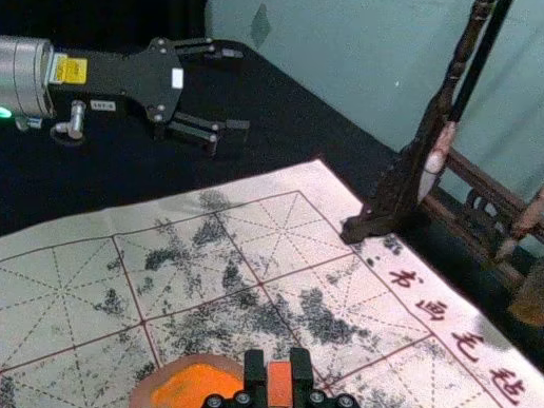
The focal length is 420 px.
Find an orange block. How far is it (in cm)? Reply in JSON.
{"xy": [278, 371], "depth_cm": 15.8}
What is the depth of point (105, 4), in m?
0.833
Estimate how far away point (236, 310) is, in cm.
32.3
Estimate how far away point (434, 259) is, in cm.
38.0
